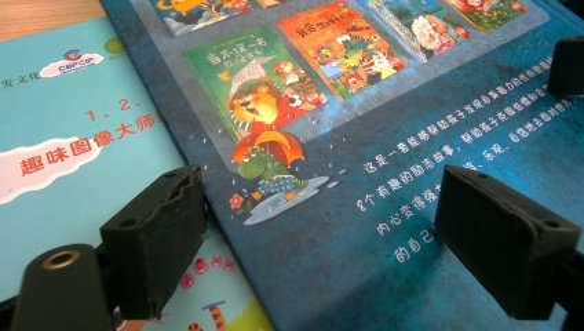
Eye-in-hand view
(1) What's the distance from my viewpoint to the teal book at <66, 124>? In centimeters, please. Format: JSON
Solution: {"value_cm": 11.2}
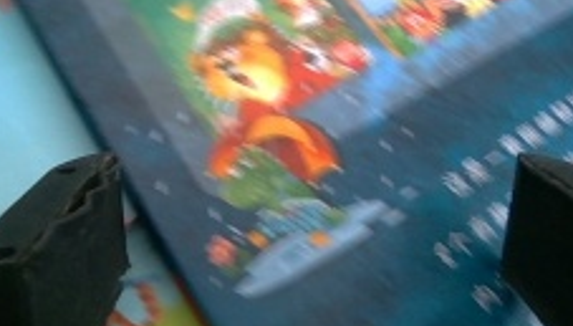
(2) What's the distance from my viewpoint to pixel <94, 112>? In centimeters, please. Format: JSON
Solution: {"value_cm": 10.8}
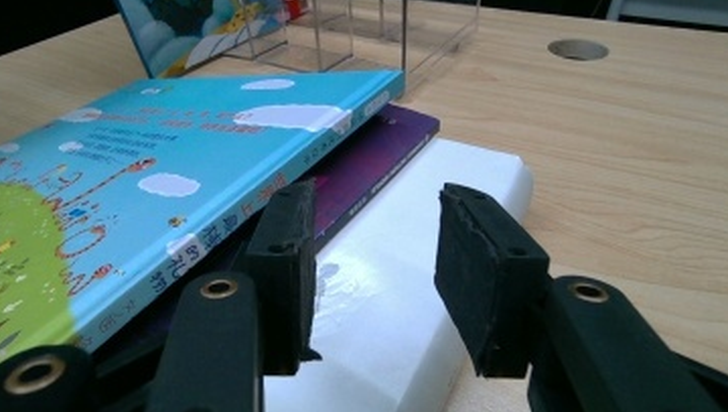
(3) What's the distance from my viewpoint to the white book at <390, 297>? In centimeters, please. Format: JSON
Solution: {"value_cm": 15.4}
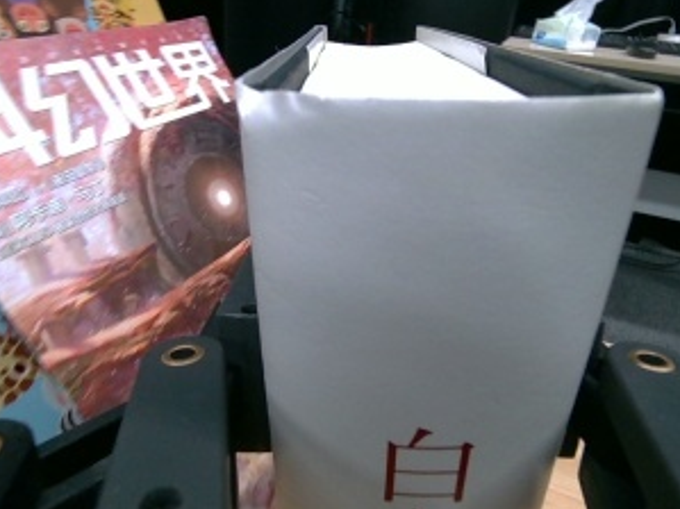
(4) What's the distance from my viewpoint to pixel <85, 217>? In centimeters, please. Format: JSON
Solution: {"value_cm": 21.7}
